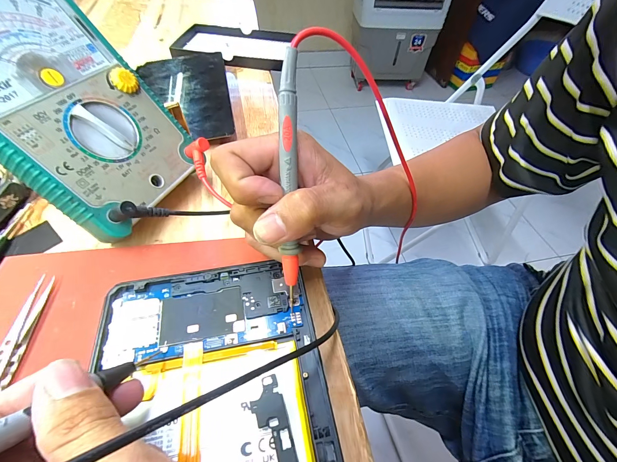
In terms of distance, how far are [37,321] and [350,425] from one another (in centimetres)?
19.6

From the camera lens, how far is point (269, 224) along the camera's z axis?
15.6 centimetres

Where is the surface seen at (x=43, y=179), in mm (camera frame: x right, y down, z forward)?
(-159, -31, 176)

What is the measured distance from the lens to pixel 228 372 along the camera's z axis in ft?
0.534

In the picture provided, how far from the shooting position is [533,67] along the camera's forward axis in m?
2.127

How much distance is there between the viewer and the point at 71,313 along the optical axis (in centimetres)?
18.3

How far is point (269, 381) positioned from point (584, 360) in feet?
0.800

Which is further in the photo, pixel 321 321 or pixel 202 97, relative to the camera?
pixel 202 97

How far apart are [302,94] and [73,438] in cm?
198.4

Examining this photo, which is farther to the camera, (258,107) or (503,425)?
(258,107)

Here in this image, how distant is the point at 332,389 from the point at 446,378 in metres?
0.186

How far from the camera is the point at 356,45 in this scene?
5.509 feet

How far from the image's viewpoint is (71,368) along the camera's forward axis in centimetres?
11.6

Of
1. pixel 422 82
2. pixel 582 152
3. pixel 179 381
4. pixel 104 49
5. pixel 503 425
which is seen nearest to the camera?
pixel 179 381

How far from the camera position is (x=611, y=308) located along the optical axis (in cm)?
20.6

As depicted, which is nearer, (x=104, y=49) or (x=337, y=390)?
(x=337, y=390)

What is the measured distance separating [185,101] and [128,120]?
145 mm

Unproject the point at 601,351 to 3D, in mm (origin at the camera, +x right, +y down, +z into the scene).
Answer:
(219, 90, 220)

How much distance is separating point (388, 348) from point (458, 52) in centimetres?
227.8

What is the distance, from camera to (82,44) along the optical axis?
0.205 metres

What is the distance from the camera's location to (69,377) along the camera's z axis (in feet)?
0.370

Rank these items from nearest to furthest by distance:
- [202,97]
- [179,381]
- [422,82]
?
1. [179,381]
2. [202,97]
3. [422,82]

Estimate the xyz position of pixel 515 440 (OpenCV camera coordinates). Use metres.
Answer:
(0.181, 0.184, 0.256)
